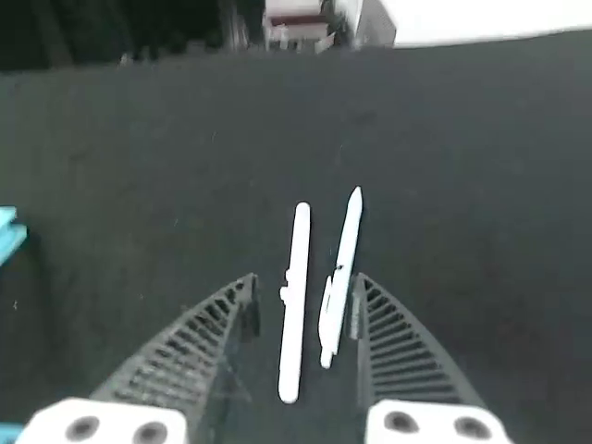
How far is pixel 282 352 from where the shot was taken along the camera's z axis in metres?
0.264

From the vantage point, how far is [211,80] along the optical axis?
40.7 centimetres

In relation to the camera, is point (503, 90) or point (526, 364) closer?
point (526, 364)

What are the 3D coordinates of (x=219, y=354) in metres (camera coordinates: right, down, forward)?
(-0.016, 0.032, 0.096)

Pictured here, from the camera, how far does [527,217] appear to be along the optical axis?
0.322 meters

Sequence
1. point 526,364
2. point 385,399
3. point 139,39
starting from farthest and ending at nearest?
point 139,39 > point 526,364 > point 385,399

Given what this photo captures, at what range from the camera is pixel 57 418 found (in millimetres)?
73

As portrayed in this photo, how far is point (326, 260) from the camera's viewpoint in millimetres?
302

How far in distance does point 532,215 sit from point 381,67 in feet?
0.654

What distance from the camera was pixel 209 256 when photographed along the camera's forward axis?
0.305 metres

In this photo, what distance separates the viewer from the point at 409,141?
1.195 feet

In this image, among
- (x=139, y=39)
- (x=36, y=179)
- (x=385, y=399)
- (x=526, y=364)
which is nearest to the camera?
(x=385, y=399)

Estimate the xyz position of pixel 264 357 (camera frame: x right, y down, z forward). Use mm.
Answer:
(-16, 89, 266)

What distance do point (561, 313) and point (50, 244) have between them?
1.183ft

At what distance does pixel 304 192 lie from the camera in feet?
1.099

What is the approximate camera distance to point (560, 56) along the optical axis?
0.425m

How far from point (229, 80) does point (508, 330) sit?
316 mm

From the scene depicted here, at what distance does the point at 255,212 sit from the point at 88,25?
2.538 feet

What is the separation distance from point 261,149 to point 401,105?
0.138 metres

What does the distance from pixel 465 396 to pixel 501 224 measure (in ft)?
0.880

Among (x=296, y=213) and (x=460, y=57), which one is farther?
(x=460, y=57)

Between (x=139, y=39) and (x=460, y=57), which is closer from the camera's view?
(x=460, y=57)

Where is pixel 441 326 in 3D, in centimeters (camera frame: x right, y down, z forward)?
(9.9, 7.2, 27.6)
